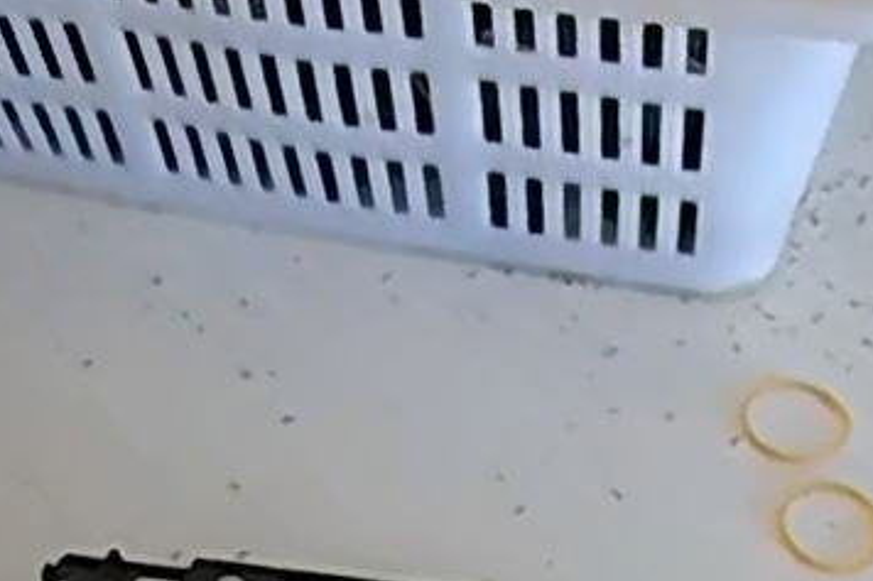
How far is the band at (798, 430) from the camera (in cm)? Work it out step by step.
Opposite edges: (735, 420), (853, 420)
Actual size: about 3.4 cm
Size in the image = 853 - 735 = 118 px
Focal length: about 1590 px
Depth = focal length * actual size / size in the image = 1590 * 3.4 / 118 = 45.8 cm
